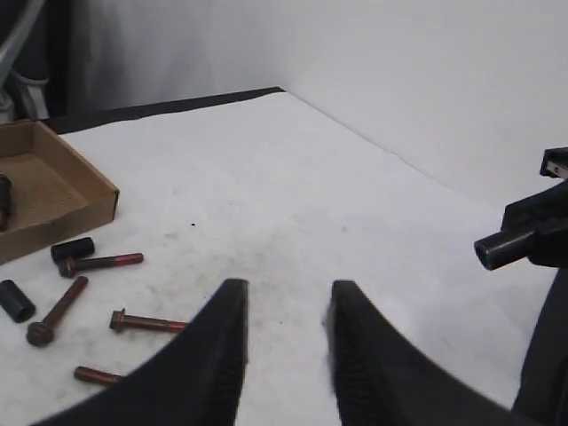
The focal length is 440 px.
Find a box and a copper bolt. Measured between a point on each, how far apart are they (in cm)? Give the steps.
Box: at (64, 199), depth: about 47.5 cm
Copper bolt: at (85, 374), depth: about 32.7 cm
Difference across the image: about 15.7 cm
Depth difference = 47.5 - 32.7 = 14.8 cm
Distance = sqrt(difference across the image^2 + depth difference^2) = sqrt(15.7^2 + 14.8^2) = 21.6 cm
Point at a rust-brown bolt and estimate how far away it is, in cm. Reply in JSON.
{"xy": [69, 266], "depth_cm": 39.2}
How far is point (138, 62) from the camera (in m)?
1.251
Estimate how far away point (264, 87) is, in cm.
100.2
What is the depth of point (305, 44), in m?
0.901
